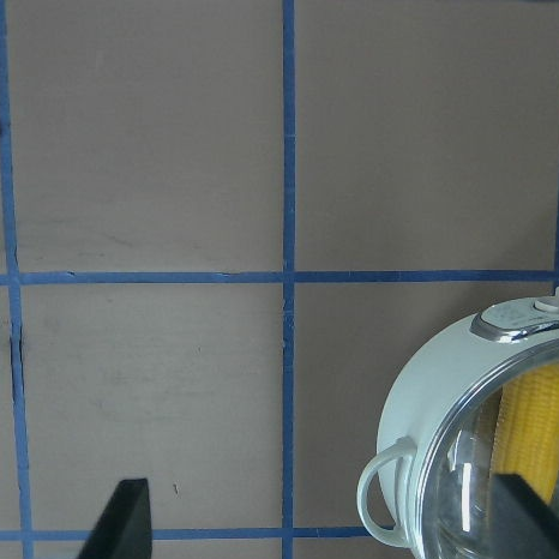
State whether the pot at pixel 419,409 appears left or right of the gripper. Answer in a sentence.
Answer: That's right.
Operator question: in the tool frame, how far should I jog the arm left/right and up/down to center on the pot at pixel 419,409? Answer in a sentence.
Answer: It's 9.4 cm to the right and 5.4 cm down in the gripper's frame.
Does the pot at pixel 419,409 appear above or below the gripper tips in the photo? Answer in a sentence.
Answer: In the photo, the pot at pixel 419,409 is above the gripper tips.
